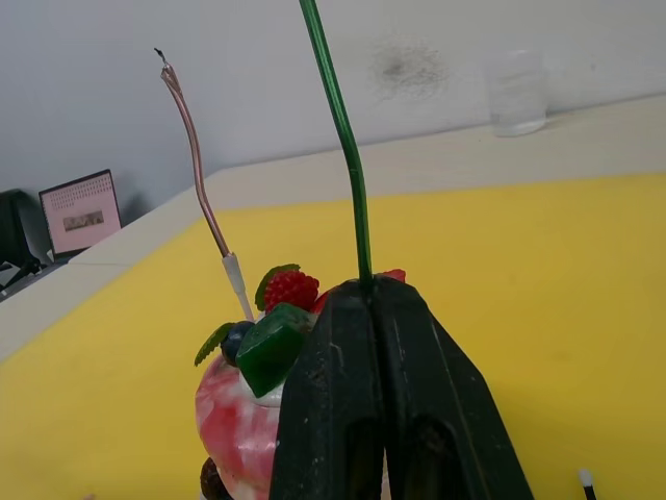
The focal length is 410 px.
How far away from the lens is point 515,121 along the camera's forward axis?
525 millimetres

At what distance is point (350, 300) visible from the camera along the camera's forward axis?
8.1 centimetres

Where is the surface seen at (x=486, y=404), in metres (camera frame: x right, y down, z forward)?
(0.024, 0.024, 0.063)

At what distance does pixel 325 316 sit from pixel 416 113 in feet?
2.08

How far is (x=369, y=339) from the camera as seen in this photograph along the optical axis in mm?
70

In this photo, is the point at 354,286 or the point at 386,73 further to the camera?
the point at 386,73

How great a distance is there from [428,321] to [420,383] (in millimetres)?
16

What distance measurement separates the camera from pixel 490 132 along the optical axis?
1.879 ft

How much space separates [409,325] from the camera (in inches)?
2.88

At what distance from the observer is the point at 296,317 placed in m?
0.12

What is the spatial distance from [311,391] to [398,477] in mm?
19

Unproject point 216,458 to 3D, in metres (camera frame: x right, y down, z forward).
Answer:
(-0.037, 0.066, 0.127)

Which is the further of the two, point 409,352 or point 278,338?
point 278,338

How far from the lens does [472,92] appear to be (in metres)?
0.60

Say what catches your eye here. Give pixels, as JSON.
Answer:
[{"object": "green candle", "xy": [348, 157]}]

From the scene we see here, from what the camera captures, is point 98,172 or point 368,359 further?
point 98,172

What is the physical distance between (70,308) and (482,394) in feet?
1.71

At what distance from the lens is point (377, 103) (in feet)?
2.22
